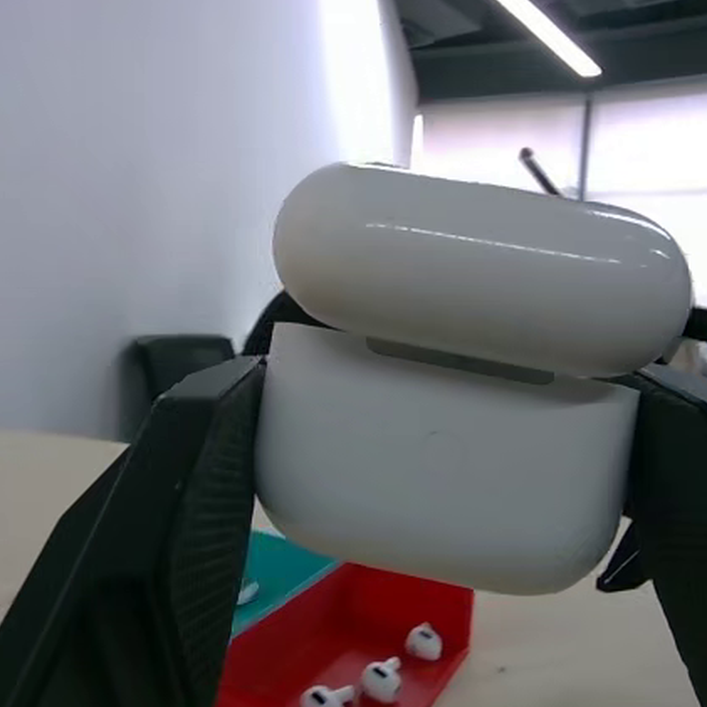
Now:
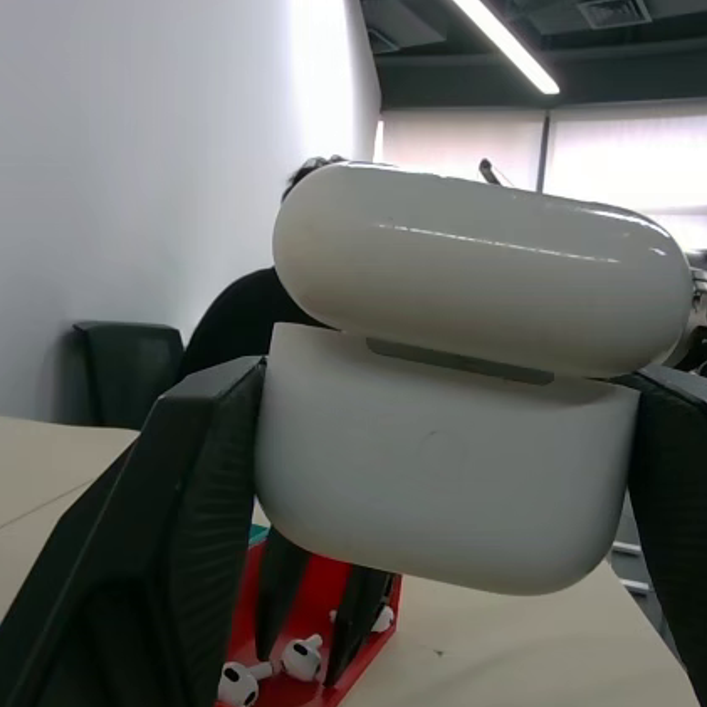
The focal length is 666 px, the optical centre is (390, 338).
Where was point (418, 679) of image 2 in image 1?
[489, 699]
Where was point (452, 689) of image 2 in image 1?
out of view
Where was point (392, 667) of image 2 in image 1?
[462, 687]
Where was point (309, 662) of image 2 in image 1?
[389, 684]
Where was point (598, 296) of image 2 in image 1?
moved
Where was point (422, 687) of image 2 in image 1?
out of view
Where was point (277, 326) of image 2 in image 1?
on the gripper
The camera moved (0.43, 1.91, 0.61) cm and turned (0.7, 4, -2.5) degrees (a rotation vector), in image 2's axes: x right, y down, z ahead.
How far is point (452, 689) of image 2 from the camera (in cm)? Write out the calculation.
Match in image 1: out of view, so can't triangulate
Estimated depth ~ 31.4 cm
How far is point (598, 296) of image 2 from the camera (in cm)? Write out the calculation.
Match in image 1: it moved, so can't triangulate
Estimated depth ~ 7.4 cm
